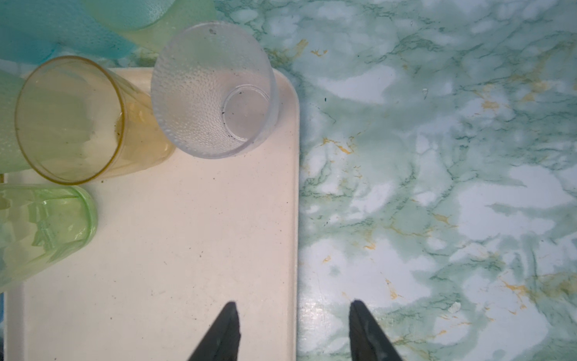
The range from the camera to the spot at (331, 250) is 0.23 m.
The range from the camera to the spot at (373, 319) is 0.08 m.
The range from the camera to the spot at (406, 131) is 0.22 m.
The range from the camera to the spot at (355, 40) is 0.21 m.
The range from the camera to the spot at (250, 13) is 0.22 m.
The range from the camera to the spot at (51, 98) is 0.17 m.
